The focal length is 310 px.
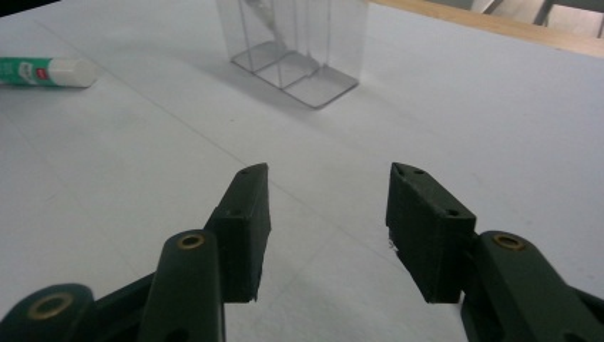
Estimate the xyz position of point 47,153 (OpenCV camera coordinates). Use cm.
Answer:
(-19.2, -1.3, 23.3)

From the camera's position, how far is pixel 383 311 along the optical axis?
14.7cm

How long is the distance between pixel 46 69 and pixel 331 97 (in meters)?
0.258

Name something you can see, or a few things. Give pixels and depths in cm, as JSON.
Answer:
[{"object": "glue stick", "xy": [46, 73], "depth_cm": 27.8}]

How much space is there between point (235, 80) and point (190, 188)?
0.424 feet

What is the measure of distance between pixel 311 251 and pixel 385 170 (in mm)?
77

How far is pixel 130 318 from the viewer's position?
0.201 feet

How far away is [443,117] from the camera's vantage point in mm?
239

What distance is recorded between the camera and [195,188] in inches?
8.00

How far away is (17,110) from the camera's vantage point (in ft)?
0.889

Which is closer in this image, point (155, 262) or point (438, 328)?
point (438, 328)

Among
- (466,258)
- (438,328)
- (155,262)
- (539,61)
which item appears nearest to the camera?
(466,258)

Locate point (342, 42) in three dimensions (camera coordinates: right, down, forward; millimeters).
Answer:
(31, -95, 229)

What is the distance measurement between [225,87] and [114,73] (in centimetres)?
12.3

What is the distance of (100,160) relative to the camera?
0.225 m

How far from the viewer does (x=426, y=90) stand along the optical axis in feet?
0.868

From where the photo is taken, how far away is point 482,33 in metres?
0.329

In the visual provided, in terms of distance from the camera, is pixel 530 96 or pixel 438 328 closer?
pixel 438 328
